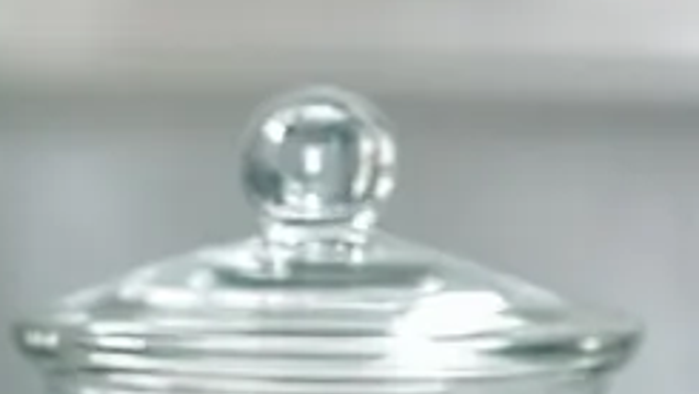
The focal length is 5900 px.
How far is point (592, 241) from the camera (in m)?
1.227
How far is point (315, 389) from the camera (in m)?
1.080
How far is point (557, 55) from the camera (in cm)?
120.7
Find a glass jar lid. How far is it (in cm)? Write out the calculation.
Pixel: (320, 284)
Edges: (27, 318), (634, 332)
Span in the image = √((634 − 27)² + (332 − 318)²) = 607 px
True span ≈ 11.2 cm
Depth = focal length × true span ÷ span in the image = 5900 × 11.2 ÷ 607 = 108.9 cm
